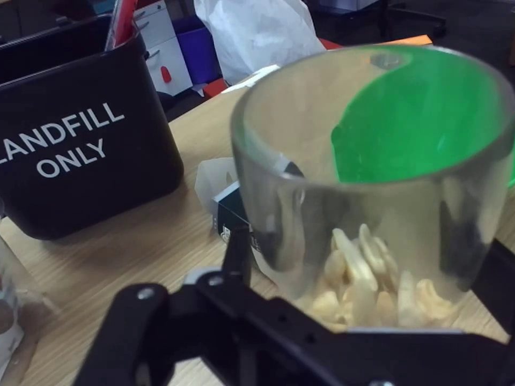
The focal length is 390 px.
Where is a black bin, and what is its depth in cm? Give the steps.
Pixel: (126, 185)
Edges: (26, 37), (86, 227)
Size in pixels = √((86 − 26)² + (227 − 37)²) = 199 px
True size ≈ 19.3 cm
Depth = focal length × true size / size in pixels = 390 × 19.3 / 199 = 37.8 cm
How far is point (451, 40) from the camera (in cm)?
238.1
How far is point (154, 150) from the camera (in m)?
0.382
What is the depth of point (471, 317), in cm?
26.6
